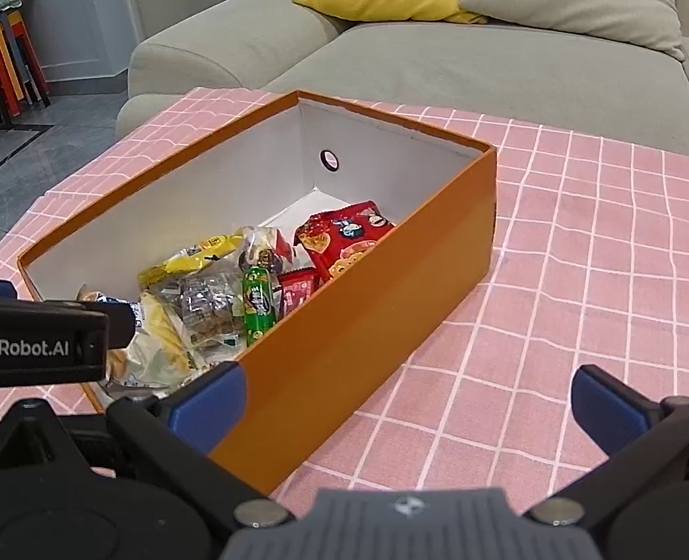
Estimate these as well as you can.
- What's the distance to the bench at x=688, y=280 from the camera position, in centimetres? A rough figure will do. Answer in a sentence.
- Its depth is about 36 cm.
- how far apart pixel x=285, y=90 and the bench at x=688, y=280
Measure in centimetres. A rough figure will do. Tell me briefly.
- About 67 cm, straight-line.
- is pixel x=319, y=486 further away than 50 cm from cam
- No.
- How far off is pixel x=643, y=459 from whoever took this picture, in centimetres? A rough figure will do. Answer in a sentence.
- That's 6 cm.
